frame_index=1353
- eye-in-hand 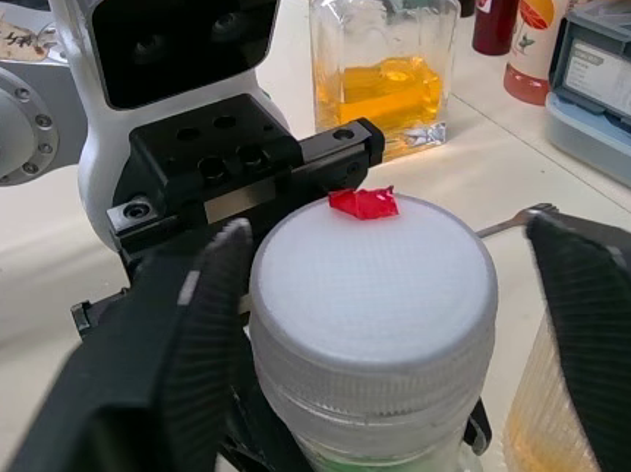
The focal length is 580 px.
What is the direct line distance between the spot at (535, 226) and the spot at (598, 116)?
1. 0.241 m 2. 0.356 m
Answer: 2
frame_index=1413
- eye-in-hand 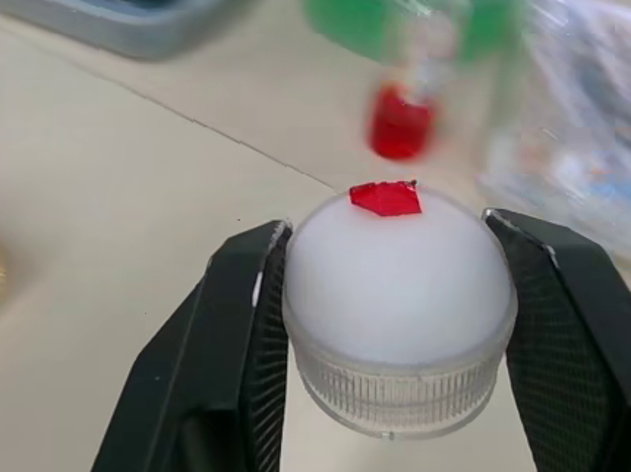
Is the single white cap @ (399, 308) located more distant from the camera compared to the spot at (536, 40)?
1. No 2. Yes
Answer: 1
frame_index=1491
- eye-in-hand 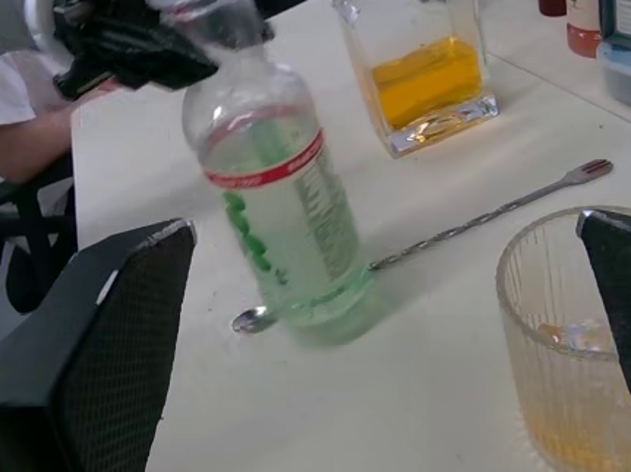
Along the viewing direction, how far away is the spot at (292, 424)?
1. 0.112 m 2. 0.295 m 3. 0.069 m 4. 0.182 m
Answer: 2
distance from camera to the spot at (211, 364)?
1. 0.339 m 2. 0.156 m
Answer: 1
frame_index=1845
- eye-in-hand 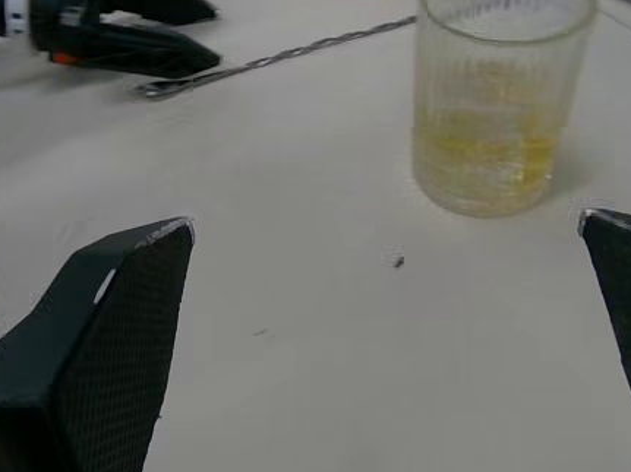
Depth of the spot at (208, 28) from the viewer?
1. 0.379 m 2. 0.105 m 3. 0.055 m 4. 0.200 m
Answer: 1
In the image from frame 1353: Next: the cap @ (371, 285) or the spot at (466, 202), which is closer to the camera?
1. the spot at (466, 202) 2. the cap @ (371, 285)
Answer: 2
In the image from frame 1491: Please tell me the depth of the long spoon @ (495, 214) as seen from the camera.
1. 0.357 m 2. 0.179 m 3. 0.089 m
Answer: 1
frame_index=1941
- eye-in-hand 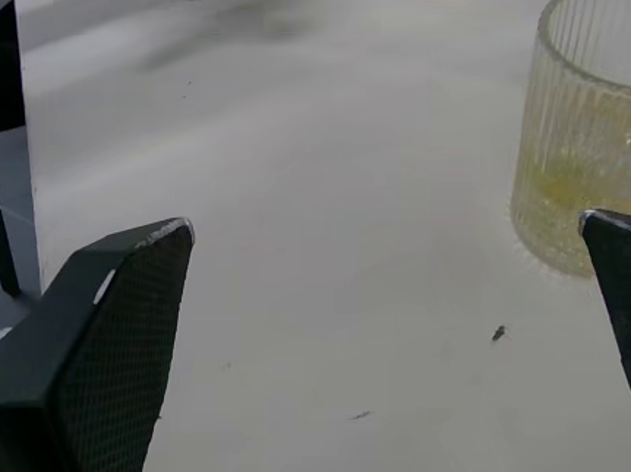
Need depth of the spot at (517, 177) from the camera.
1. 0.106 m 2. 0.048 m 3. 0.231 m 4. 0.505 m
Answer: 3
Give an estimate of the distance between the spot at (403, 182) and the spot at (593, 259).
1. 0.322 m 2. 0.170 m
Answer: 2
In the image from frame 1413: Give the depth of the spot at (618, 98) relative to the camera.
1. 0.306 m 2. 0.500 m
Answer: 1
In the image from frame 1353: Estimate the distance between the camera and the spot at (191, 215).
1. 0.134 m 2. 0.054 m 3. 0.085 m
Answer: 1
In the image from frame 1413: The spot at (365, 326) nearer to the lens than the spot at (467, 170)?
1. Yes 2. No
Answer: 1
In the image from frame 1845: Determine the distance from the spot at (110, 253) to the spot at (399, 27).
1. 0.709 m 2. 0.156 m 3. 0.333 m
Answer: 3
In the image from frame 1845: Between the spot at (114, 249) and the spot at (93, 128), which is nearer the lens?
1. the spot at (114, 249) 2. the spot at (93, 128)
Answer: 1
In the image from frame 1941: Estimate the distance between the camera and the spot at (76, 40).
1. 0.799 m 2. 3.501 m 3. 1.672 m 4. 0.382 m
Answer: 4
